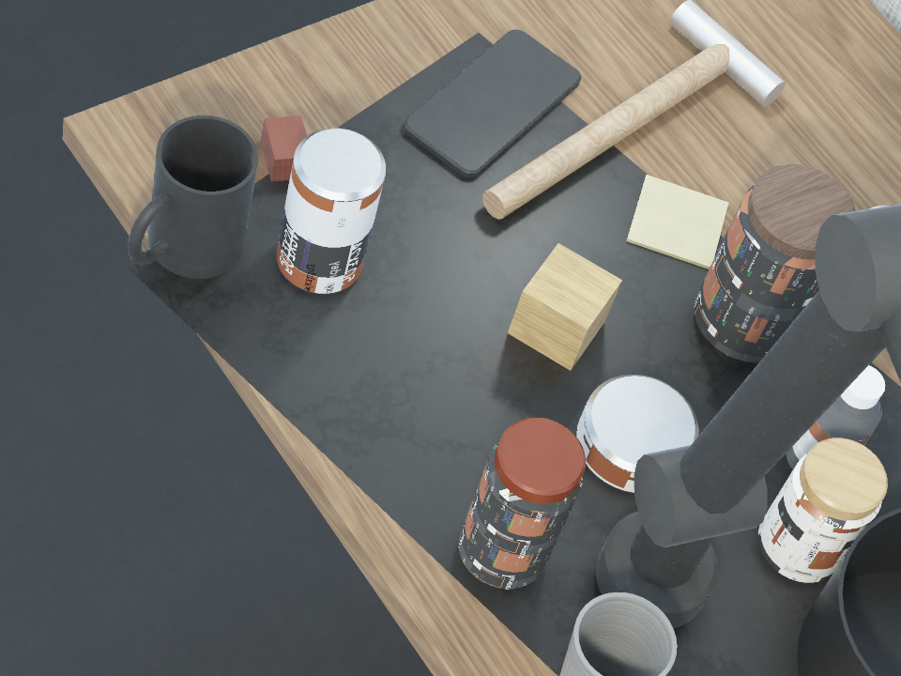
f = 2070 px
[request] Measure how far the mug at 195,217 and the jar at 522,502 are from each other. Give it in metres. Roughly is fine. Digits only.
[reply] 0.3
[request] How far is the tile at 678,222 from where the picture was taken? Give it in metres. Roughly is fine. Digits only.
[reply] 1.6
[request] depth from camera for the jar at 522,502
Give it in metres. Roughly is fine. Digits only.
[reply] 1.3
[request] I'd like the distance from the camera to the mug at 195,217. Give it in metres. Roughly is fine. Digits only.
[reply] 1.5
[request] Which is the more distant of the spot at 40,26 and the phone at 492,103?
[reply] spot at 40,26
